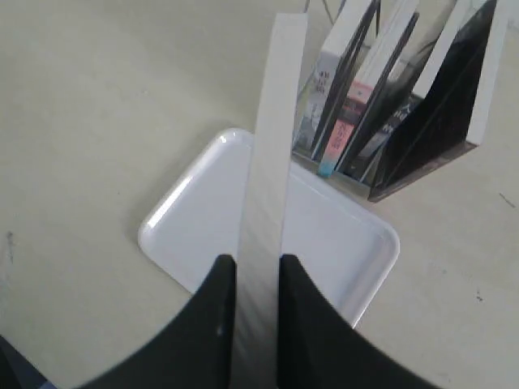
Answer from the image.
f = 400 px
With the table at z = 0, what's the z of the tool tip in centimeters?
34.7 cm
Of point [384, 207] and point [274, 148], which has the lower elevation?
point [384, 207]
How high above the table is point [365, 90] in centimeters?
19.9 cm
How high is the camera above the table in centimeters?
47.1 cm
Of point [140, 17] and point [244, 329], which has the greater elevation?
point [244, 329]
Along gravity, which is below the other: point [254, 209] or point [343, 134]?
point [343, 134]
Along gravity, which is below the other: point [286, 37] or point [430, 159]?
point [430, 159]
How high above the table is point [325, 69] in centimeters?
18.3 cm
